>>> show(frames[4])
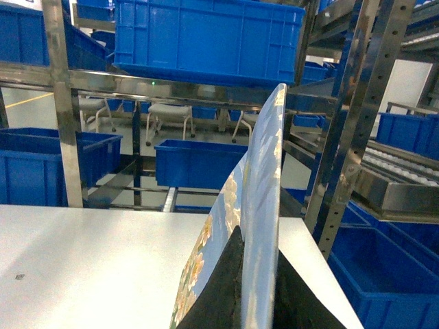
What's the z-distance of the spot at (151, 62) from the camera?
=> 60.0 centimetres.
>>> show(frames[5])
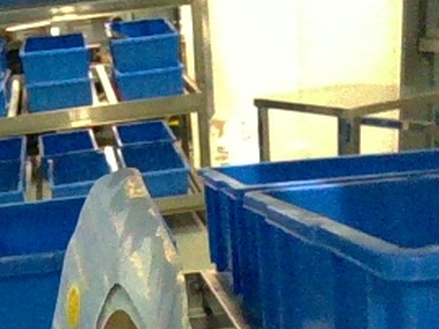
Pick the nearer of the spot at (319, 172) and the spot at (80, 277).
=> The spot at (80, 277).
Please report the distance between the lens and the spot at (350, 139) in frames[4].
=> 73.0 centimetres.
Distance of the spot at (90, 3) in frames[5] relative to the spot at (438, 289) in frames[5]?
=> 70.5 centimetres.
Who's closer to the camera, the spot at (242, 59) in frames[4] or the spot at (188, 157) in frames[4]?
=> The spot at (242, 59) in frames[4].
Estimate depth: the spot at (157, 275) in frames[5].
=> 11.4 centimetres.
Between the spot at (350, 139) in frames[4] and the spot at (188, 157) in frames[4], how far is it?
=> 63.1 centimetres.
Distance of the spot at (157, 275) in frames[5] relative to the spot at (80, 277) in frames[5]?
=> 4.7 centimetres.
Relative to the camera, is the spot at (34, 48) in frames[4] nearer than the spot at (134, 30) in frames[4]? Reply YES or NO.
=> NO.
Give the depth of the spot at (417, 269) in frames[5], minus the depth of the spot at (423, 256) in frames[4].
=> -79.1 centimetres.
